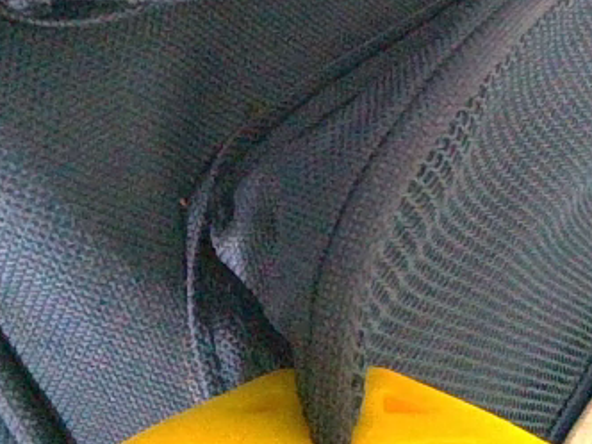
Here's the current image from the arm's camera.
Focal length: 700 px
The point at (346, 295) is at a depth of 8 cm.
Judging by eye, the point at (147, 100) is 9 cm from the camera.
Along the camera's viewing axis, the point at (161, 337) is 10 cm out.
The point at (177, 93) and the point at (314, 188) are 2 cm apart.
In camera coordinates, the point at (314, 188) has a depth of 9 cm.
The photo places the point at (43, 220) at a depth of 9 cm.
